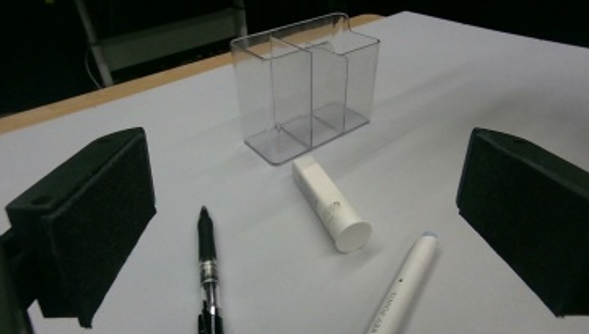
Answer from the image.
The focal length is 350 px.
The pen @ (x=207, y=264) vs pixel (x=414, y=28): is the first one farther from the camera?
no
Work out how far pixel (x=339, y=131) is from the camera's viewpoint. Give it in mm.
~356 millimetres
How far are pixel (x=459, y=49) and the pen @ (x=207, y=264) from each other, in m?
~0.493 metres
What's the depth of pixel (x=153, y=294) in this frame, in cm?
~22.3 centimetres
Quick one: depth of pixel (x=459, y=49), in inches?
~21.0 inches
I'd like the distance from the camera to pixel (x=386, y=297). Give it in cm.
~20.6 centimetres
